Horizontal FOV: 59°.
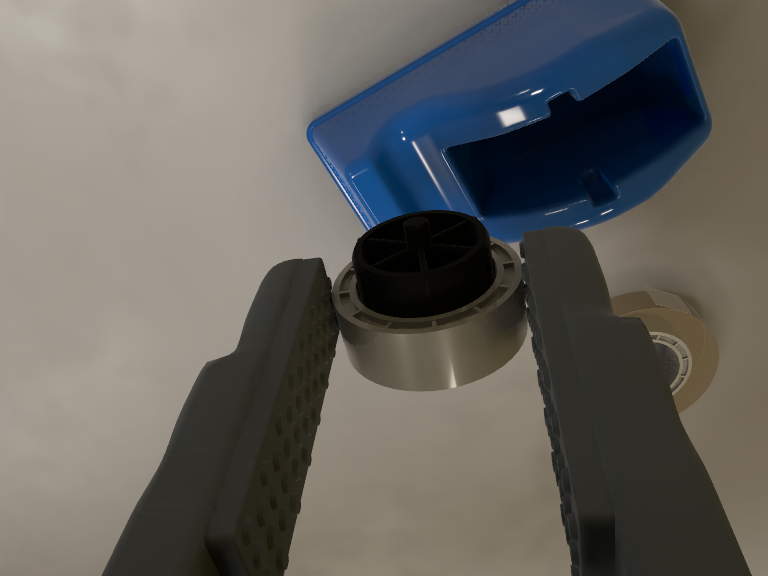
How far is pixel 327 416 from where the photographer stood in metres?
0.266

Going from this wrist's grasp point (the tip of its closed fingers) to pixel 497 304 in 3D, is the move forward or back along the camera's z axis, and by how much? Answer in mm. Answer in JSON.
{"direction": "back", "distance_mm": 25}

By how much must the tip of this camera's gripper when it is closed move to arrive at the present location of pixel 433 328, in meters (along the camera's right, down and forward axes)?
(-0.001, 0.015, -0.027)

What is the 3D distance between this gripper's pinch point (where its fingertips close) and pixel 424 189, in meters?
0.052

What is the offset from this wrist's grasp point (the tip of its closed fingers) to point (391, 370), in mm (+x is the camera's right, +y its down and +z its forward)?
(-8, 23, -21)

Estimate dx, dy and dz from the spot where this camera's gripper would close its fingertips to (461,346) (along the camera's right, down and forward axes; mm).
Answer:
(4, 18, -25)

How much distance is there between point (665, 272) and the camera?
0.235 m

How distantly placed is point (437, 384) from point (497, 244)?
3.0cm

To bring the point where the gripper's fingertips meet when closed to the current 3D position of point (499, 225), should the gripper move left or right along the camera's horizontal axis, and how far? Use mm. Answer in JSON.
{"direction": "right", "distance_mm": 22}

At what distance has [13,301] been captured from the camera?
0.238 metres

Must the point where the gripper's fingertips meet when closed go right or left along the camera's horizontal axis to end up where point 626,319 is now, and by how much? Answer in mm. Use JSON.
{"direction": "right", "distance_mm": 23}

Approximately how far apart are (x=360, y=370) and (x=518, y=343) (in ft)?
0.092

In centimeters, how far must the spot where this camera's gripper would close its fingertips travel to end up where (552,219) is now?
5.1

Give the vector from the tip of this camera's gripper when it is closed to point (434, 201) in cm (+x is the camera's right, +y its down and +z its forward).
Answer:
(0.5, -1.5, 5.1)

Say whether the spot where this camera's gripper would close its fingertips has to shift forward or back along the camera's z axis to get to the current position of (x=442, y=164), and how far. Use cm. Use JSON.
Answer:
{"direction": "forward", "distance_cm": 4.4}

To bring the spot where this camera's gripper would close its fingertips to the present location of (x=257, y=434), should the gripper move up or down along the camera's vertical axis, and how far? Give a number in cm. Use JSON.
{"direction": "down", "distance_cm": 2.7}

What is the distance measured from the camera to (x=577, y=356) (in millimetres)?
84

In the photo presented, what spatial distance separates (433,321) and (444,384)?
0.037 feet

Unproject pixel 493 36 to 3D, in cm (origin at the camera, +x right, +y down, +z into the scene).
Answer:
(2.9, -6.6, 17.9)

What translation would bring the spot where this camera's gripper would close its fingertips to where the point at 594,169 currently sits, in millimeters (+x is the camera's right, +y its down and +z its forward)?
(45, -22, 40)
